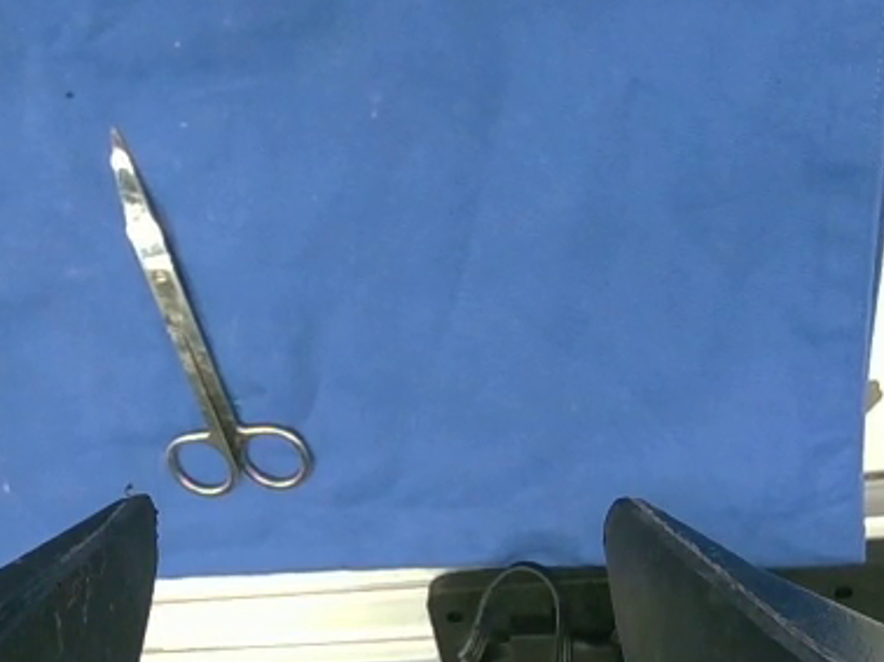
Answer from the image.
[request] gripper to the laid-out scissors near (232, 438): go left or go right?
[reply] Left
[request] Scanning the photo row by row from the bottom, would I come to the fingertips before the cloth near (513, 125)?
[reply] Yes
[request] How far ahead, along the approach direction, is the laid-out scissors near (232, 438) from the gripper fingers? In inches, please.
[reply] Around 4.6 in
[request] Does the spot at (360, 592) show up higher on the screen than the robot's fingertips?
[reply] No
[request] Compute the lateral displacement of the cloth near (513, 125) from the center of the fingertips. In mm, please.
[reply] Right: 35 mm
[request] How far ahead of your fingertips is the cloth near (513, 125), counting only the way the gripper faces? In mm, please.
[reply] Around 138 mm
